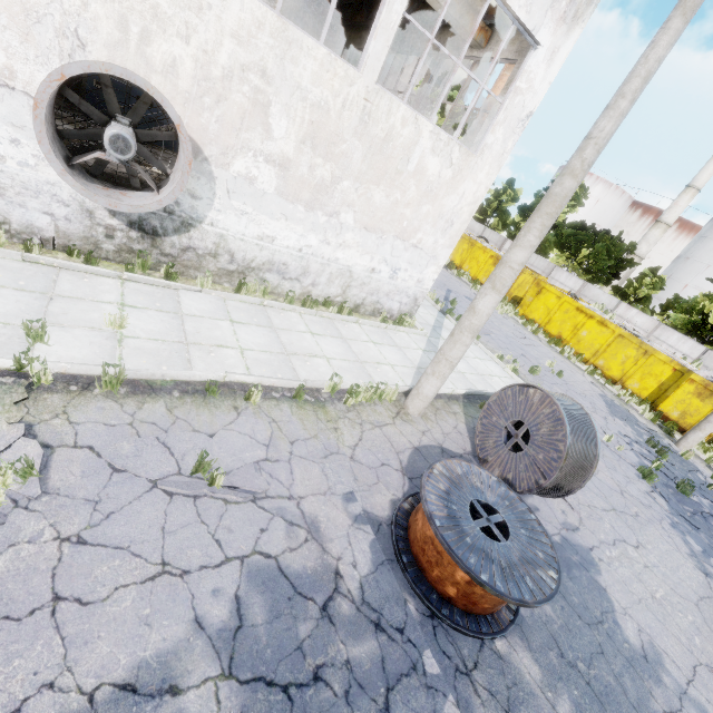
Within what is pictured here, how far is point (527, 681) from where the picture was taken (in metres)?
4.20

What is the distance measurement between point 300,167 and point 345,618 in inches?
328

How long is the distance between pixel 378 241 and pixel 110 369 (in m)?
7.38

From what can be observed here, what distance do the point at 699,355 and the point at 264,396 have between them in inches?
1098

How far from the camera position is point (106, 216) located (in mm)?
7078

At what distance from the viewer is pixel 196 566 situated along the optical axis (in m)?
3.67

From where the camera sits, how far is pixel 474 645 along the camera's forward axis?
4.26 m

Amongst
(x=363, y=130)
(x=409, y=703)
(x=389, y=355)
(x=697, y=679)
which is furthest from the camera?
(x=389, y=355)

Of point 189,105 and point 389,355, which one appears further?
point 389,355

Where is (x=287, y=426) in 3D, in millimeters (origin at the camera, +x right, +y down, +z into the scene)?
(-1136, 1154, 5910)

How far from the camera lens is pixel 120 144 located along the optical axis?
602 cm

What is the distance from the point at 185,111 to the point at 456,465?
310 inches

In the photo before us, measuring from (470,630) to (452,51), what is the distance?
1571 centimetres

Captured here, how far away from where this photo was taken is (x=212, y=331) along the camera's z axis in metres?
7.16

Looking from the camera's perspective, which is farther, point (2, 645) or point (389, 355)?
point (389, 355)

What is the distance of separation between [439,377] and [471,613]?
160 inches

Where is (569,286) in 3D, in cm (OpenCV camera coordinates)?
(1706, -557, 2852)

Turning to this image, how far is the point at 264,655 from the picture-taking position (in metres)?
3.32

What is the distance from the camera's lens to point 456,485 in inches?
202

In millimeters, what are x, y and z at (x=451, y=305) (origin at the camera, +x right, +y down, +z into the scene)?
(4818, -2564, 18031)

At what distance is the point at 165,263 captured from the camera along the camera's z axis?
8086 mm

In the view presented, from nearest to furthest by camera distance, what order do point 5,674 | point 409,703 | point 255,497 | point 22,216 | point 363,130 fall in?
point 5,674, point 409,703, point 255,497, point 22,216, point 363,130

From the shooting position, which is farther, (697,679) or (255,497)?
(697,679)
